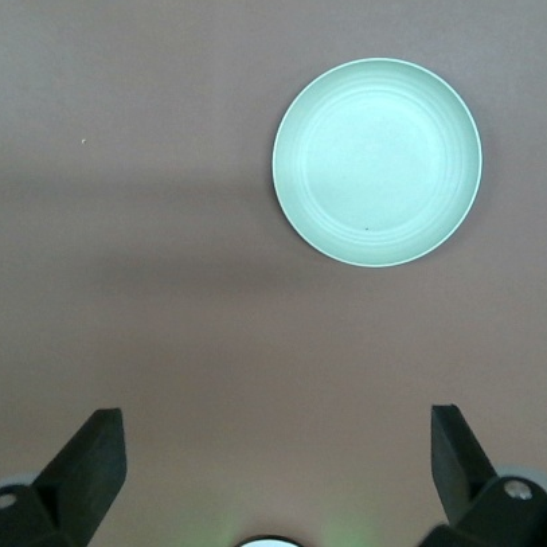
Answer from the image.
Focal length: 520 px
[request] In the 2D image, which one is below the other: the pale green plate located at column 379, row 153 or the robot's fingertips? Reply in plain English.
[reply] In the 2D image, the robot's fingertips are below the pale green plate located at column 379, row 153.
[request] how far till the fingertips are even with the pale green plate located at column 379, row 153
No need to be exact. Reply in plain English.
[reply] The gripper's remaining advance to be level with the pale green plate located at column 379, row 153 is 0.42 meters.
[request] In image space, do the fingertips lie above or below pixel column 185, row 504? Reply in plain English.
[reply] The fingertips appear above pixel column 185, row 504 in the image.
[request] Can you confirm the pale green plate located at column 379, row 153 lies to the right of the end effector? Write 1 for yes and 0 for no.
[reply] 1
